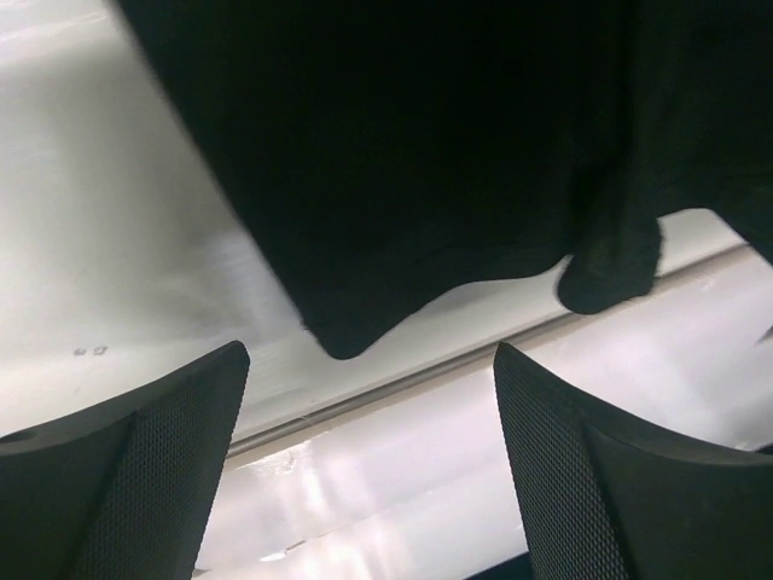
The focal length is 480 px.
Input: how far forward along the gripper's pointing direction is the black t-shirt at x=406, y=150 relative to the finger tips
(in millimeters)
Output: 21mm
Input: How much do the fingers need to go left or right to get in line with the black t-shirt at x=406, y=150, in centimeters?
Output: Right: 1.1cm
